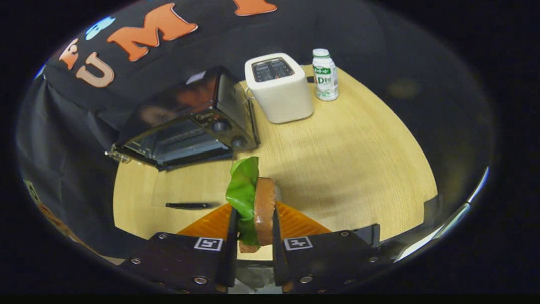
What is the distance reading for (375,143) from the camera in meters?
0.318

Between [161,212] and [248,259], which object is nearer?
[248,259]

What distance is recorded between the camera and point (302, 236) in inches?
3.17

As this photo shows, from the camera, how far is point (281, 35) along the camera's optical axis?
1.627 feet

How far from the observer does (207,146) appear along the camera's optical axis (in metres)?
0.420

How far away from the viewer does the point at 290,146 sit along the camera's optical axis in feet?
1.242

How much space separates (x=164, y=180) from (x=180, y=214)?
0.159m

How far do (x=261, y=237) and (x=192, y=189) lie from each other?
13.69 inches

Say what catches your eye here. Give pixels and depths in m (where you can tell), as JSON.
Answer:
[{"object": "black toaster oven", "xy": [190, 121]}, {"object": "round wooden table", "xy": [354, 160], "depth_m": 0.315}, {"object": "sandwich", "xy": [265, 208], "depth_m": 0.113}, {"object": "green lettuce leaf", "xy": [243, 186], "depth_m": 0.126}, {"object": "dark handle bar", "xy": [190, 204], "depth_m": 0.364}, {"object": "green label", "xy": [323, 71], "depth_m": 0.327}]

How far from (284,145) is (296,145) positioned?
0.093 feet

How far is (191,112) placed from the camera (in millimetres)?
252

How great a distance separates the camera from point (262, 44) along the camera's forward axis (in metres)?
0.531

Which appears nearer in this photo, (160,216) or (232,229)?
(232,229)

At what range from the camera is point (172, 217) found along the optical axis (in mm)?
365

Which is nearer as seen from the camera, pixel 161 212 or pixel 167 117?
pixel 167 117

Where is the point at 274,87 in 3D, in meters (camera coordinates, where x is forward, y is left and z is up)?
(0.294, -0.010, 0.143)

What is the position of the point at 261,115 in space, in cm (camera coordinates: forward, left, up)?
(45.4, 2.2, 12.0)

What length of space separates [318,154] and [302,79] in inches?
7.12
